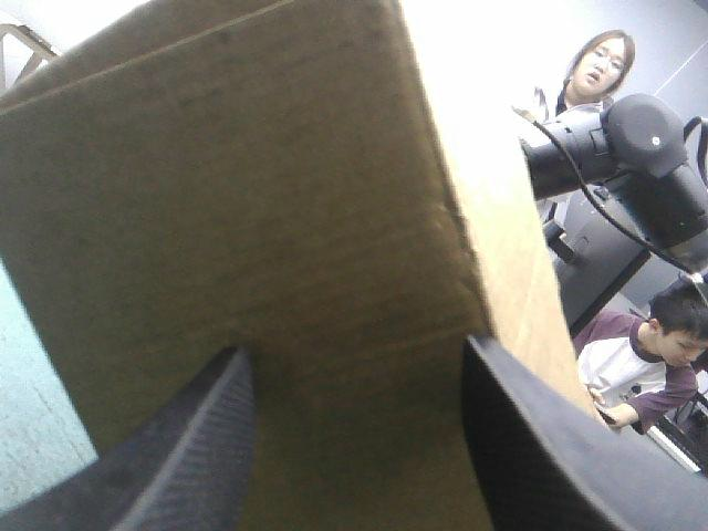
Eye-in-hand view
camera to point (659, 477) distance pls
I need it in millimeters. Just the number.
66

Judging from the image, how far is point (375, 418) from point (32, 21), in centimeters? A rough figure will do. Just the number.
210

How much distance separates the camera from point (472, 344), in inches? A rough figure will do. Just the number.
4

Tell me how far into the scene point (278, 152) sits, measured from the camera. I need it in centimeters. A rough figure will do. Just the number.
11

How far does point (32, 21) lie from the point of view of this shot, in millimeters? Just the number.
1791

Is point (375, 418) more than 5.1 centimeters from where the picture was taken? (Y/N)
Y

